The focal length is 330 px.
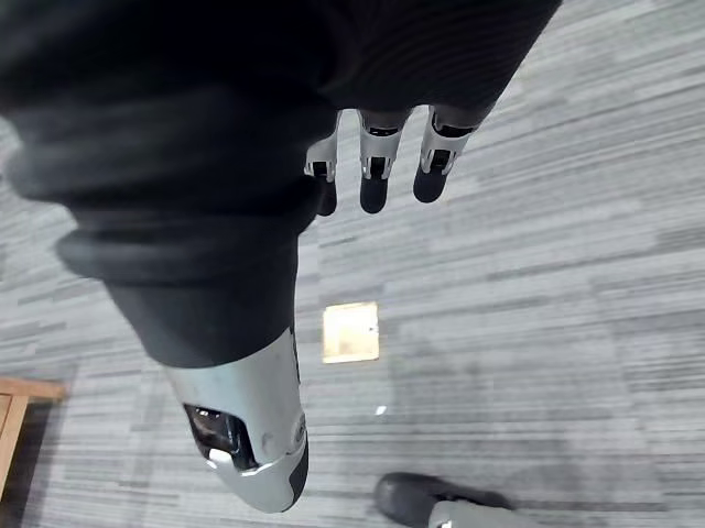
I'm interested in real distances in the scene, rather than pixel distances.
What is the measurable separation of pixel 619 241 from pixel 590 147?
0.617ft

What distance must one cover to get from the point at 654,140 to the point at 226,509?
984 millimetres

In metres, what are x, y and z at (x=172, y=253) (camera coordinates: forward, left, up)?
(0.044, 0.022, 0.003)

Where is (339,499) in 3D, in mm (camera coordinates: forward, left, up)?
(537, 4, -358)

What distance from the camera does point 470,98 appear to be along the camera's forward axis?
0.081m

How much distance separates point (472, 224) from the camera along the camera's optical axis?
0.620 m

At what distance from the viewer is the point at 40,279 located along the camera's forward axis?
1156mm

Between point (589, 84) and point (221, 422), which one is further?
point (589, 84)

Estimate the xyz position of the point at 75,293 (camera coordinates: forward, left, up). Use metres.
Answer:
(1.036, 0.828, -0.049)

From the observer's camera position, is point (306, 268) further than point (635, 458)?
Yes

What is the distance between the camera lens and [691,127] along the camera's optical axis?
542 millimetres

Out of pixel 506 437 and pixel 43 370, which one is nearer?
pixel 506 437

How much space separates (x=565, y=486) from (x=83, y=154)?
59.9 centimetres

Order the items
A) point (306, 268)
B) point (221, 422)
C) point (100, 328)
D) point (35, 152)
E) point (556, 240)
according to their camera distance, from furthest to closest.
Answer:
point (100, 328)
point (306, 268)
point (556, 240)
point (221, 422)
point (35, 152)

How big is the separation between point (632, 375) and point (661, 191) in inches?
11.83

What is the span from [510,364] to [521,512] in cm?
19.6

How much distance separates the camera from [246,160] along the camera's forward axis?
43 millimetres

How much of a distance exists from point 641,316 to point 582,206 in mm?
197

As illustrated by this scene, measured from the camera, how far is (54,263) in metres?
1.154

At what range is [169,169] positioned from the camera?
0.040m

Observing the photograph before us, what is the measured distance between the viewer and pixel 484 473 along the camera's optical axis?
1.577 feet

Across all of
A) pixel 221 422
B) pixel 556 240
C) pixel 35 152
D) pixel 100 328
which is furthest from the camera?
pixel 100 328

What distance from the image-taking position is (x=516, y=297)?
0.548 meters
